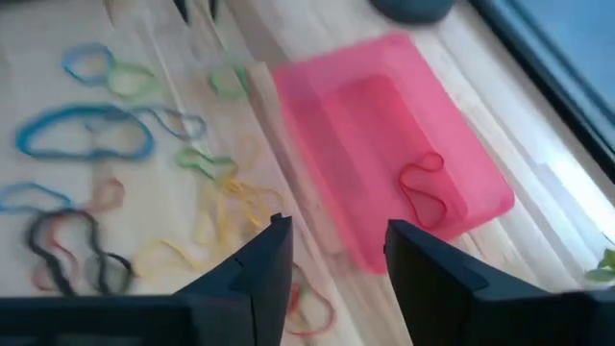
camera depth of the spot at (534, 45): 49 centimeters
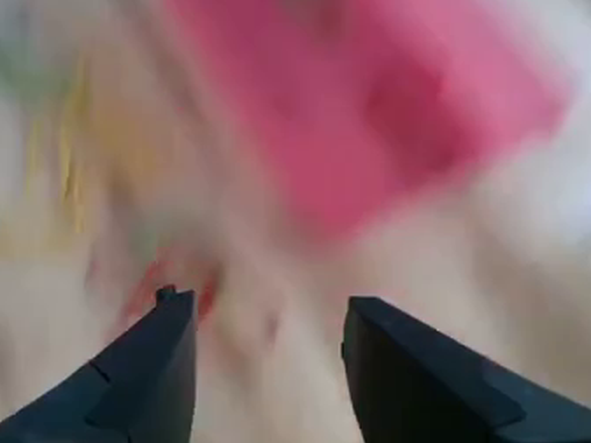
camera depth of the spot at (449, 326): 37 centimeters
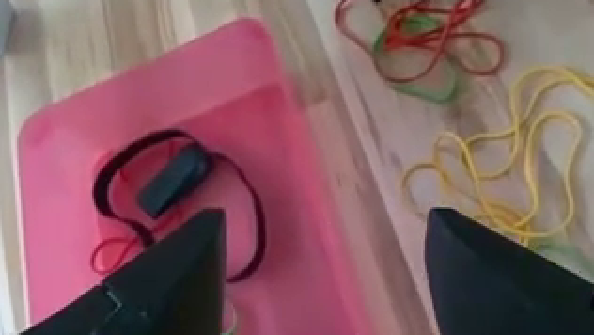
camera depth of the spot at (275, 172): 41 centimeters
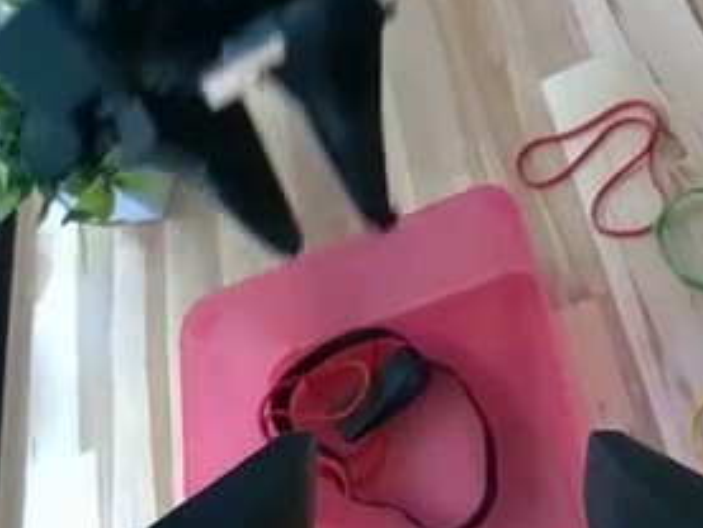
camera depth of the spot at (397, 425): 42 centimeters
